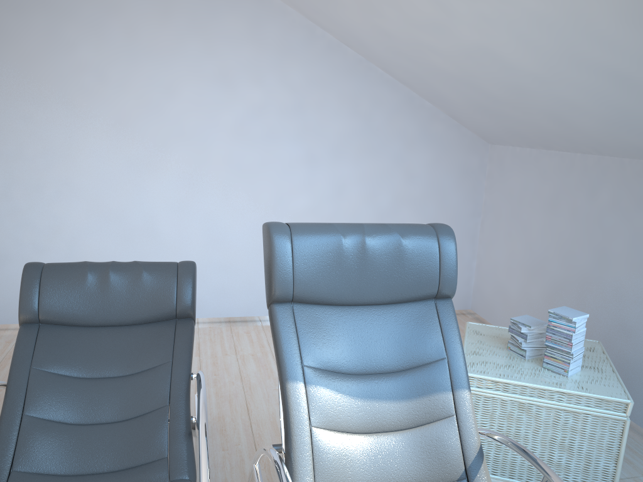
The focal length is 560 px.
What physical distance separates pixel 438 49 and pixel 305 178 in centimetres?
153

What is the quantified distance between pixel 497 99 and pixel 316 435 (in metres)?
2.53

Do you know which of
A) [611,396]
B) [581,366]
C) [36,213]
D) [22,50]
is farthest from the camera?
[36,213]

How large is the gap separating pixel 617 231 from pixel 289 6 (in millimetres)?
2691

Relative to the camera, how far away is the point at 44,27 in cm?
374

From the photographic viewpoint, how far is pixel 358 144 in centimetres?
442

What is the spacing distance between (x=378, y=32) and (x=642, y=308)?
2258mm

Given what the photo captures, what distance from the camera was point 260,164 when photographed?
4270 mm

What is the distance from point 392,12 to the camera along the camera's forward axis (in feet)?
10.1

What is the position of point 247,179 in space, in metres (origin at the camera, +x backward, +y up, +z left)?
(-4.27, 0.47, 0.57)

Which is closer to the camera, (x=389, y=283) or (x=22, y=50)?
(x=389, y=283)

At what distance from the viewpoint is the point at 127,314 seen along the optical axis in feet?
7.99

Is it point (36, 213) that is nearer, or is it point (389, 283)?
point (389, 283)

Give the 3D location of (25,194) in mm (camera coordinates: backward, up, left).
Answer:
(-3939, 331, 2094)

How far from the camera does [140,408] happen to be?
215 cm

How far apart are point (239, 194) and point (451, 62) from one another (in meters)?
1.85

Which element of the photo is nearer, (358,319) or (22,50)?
(358,319)

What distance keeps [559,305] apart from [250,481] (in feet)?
8.15

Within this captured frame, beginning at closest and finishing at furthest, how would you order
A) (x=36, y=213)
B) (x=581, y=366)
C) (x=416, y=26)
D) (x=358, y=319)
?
(x=358, y=319)
(x=581, y=366)
(x=416, y=26)
(x=36, y=213)

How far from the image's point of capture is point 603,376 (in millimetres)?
2649

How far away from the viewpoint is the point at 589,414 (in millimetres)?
2476

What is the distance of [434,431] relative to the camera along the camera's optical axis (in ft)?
6.26

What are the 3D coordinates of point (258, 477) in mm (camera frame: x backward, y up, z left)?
(-2094, -889, 237)
